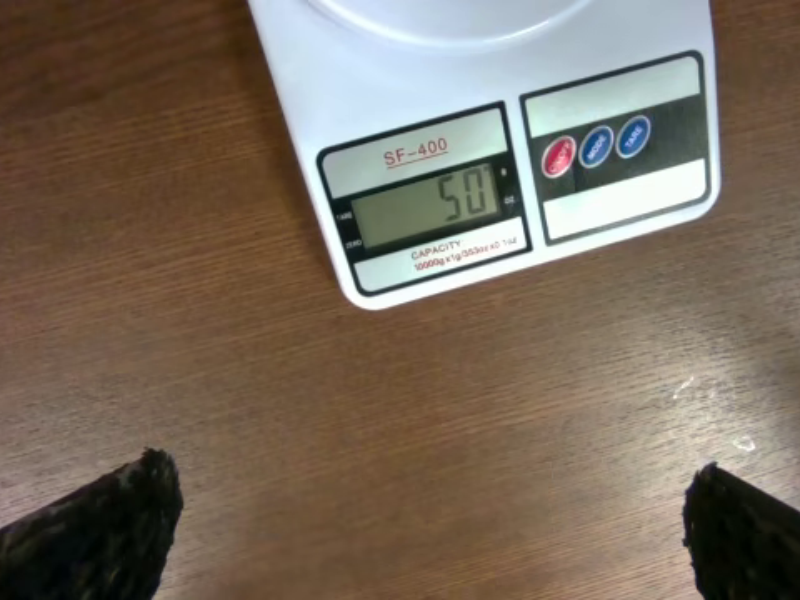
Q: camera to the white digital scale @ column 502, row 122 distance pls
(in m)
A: 0.19
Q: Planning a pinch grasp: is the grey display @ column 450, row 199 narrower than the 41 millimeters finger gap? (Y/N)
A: Y
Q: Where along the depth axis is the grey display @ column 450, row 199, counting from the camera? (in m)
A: 0.20
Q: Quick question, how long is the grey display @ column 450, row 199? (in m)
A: 0.05
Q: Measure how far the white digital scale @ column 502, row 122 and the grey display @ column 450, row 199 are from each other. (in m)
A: 0.03
